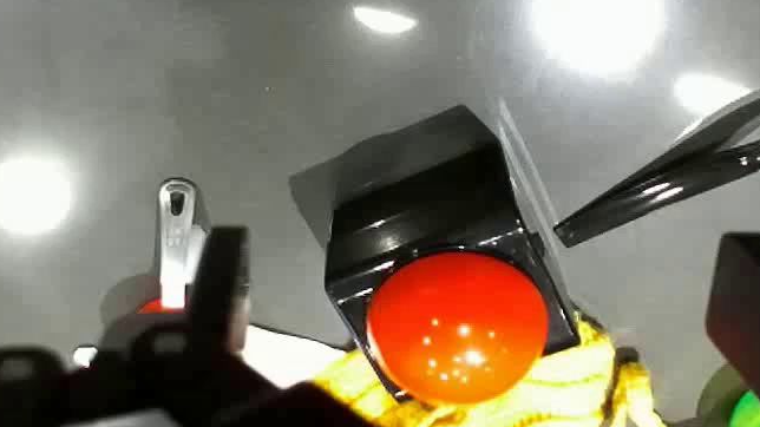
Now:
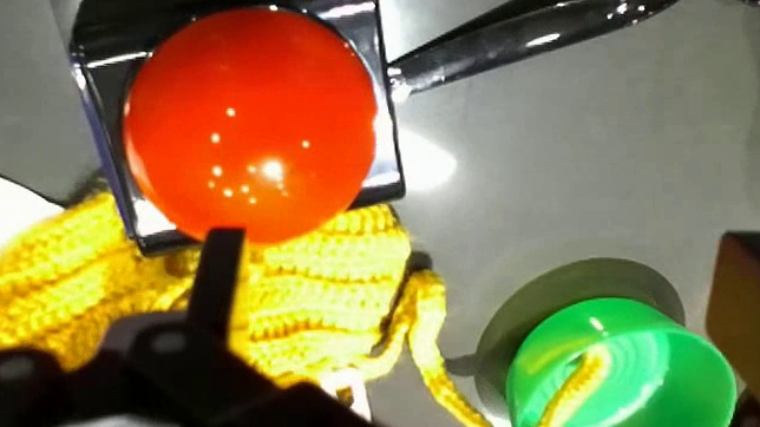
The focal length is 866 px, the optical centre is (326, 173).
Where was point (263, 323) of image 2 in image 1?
[503, 422]
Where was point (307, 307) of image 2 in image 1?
[537, 405]
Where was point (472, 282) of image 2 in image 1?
[677, 365]
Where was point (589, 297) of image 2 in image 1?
out of view
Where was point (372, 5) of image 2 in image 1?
[524, 227]
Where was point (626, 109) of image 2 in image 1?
out of view
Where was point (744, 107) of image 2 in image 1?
out of view
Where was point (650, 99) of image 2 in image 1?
out of view
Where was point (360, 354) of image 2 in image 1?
out of view
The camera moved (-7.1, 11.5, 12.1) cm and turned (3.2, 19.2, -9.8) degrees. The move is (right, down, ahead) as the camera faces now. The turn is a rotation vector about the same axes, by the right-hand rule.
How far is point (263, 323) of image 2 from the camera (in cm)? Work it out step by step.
In image 1: (503, 422)
Lens distortion: small
With the camera's turn undone = (503, 422) rotated by (-3.2, -19.2, 9.8) degrees = (162, 476)
Disparity in y = 476 − 323 = 153 px
Pixels from centre = 476 − 173 = 303 px
Depth = (focal length × move down − pixels from centre × move ahead) / disparity = (866 × 11.5 − 303 × 12.1) / 153 = (9959 − 3666.3) / 153 = 6292.7 / 153 = 41.1 cm
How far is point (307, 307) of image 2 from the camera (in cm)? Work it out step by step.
In image 1: (537, 405)
Lens distortion: small
With the camera's turn undone = (537, 405) rotated by (-3.2, -19.2, 9.8) degrees = (198, 461)
Disparity in y = 461 − 307 = 154 px
Pixels from centre = 461 − 173 = 288 px
Depth = (focal length × move down − pixels from centre × move ahead) / disparity = (866 × 11.5 − 288 × 12.1) / 154 = (9959 − 3484.8) / 154 = 6474.2 / 154 = 42.0 cm
